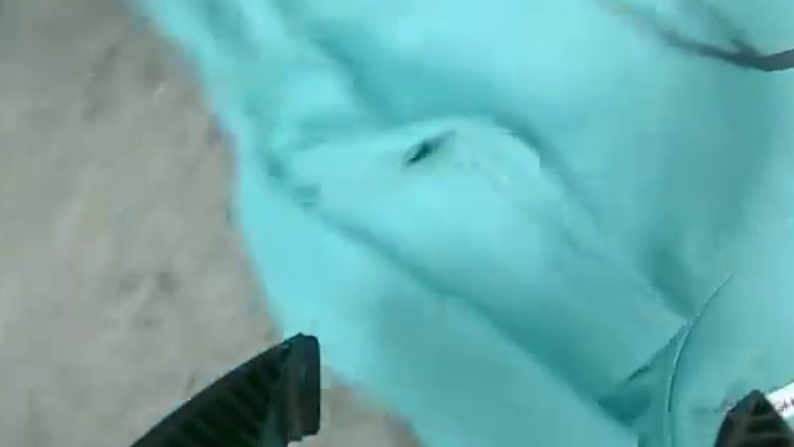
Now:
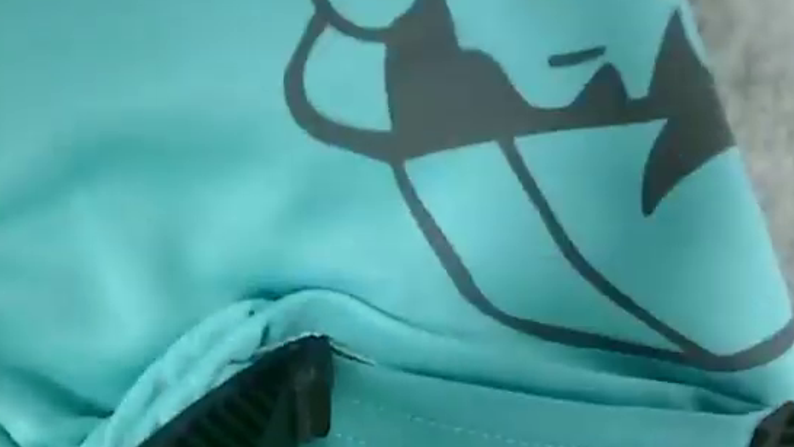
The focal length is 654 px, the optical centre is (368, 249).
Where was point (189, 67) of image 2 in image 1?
out of view
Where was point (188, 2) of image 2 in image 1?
out of view
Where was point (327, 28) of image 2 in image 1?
out of view
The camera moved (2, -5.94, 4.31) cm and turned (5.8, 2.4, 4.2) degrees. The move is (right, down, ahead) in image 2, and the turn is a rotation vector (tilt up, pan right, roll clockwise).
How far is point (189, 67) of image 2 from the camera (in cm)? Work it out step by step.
Match in image 1: out of view, so can't triangulate
Depth by eye ≈ 10.5 cm
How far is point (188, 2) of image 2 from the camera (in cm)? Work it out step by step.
Match in image 1: out of view, so can't triangulate
Depth by eye ≈ 10.4 cm
